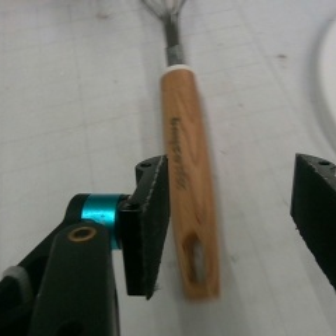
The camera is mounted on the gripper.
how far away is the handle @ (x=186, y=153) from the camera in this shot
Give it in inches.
Approximately 5.8 inches
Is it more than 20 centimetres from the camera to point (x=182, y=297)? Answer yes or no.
No
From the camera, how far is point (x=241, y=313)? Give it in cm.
Approximately 13.0 centimetres
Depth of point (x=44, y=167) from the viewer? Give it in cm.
Approximately 17.7 centimetres
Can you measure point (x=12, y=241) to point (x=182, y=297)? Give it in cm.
Approximately 8.8 centimetres
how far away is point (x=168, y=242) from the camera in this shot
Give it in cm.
Approximately 14.8 centimetres
